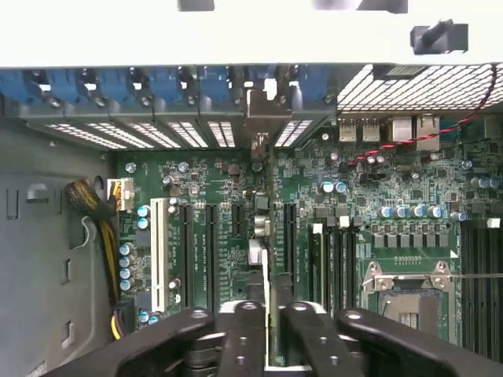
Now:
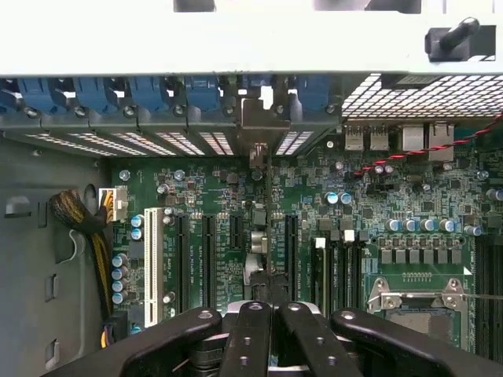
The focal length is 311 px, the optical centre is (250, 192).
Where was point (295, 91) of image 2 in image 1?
[296, 83]
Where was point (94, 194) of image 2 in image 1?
[102, 185]
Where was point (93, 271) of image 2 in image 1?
[102, 259]
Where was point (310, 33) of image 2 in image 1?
[312, 30]
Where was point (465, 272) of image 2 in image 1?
[452, 255]
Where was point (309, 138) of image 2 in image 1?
[307, 128]
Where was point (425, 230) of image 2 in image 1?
[415, 216]
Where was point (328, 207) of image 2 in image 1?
[323, 196]
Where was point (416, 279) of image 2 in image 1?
[406, 262]
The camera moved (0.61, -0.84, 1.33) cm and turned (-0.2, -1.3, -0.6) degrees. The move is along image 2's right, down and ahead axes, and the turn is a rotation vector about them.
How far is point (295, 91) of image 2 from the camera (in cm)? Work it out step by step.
In image 1: (296, 83)
Lens distortion: small
With the camera's turn undone = (296, 83) rotated by (0.2, 1.3, 0.6) degrees = (304, 82)
Parallax in x = 304 − 295 = 9 px, too small to triangulate
Depth ≈ 12.1 cm
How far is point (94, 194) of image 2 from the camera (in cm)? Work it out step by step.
In image 1: (102, 185)
Lens distortion: small
With the camera's turn undone = (102, 185) rotated by (0.2, 1.3, 0.6) degrees = (111, 182)
Parallax in x = 111 − 94 = 17 px
Pixels from centre = 111 − 250 = -139 px
Depth = (focal length × move right − pixels from centre × move ahead) / parallax = (311 × 0.61 − (-139) × 1.33) / 17 = (189.71 − (-184.87)) / 17 = 374.58 / 17 = 22.0 cm
